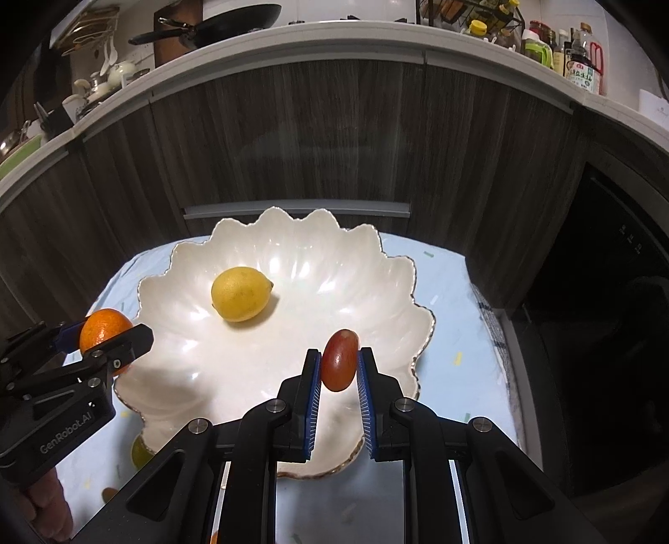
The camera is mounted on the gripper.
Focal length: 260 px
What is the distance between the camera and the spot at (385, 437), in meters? About 0.06 m.
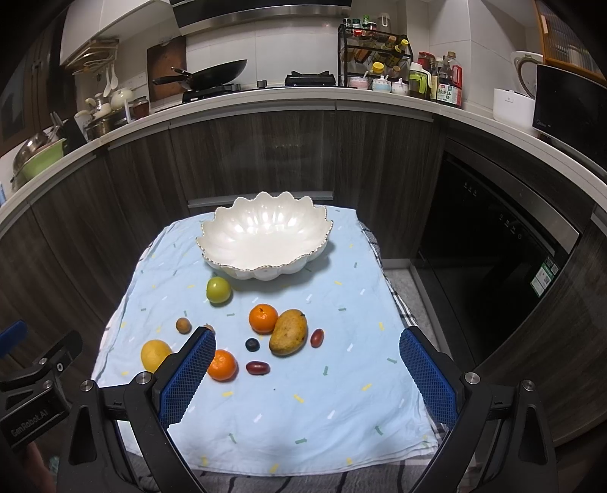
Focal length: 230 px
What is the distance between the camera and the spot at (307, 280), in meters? About 0.44 m.
